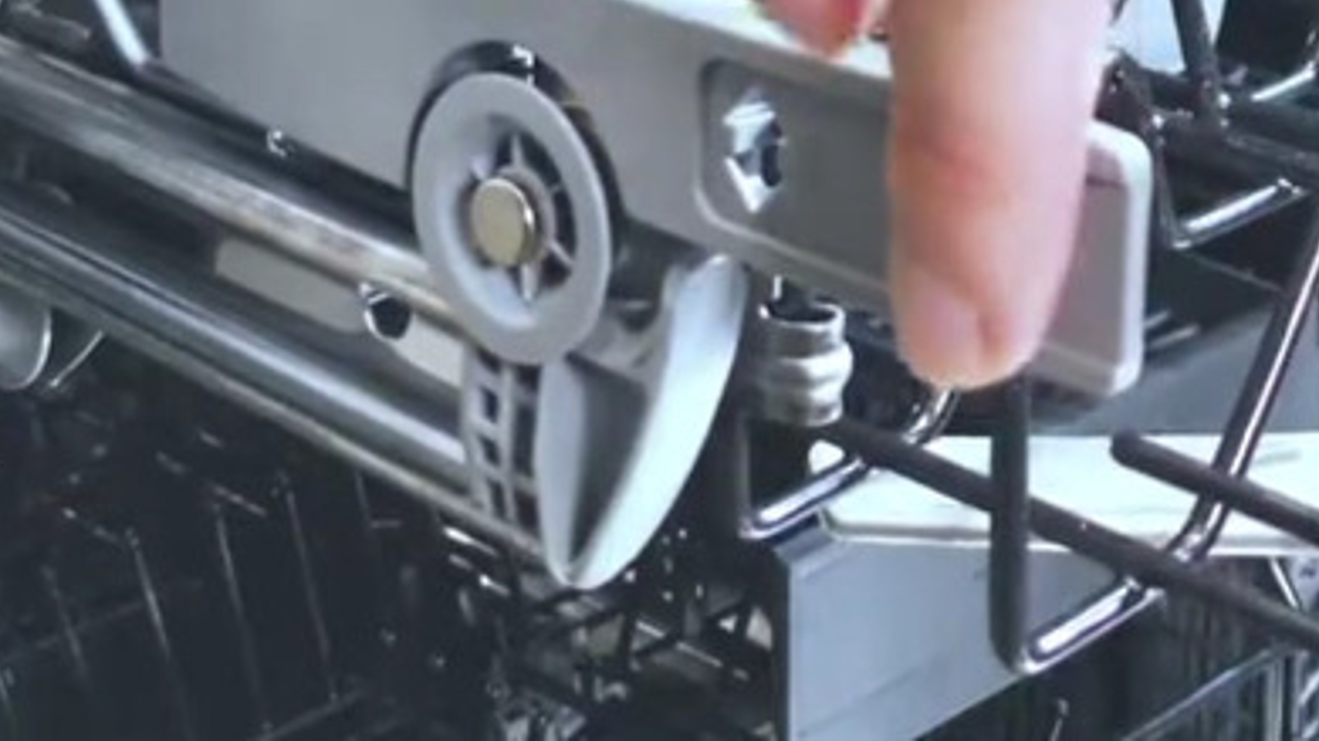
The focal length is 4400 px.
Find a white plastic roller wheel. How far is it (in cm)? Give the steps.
Location: (512, 218)
Opposite edges: (475, 76), (549, 360)
Size in the image = √((549 - 475)² + (360 - 76)²) = 293 px
Real size ≈ 3.5 cm
Depth = focal length × real size / size in the image = 4400 × 3.5 / 293 = 52.6 cm
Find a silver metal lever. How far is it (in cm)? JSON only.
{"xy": [613, 65], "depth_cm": 50.8}
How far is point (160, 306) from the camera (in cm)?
58.1
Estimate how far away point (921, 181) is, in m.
0.421
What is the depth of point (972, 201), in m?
0.419
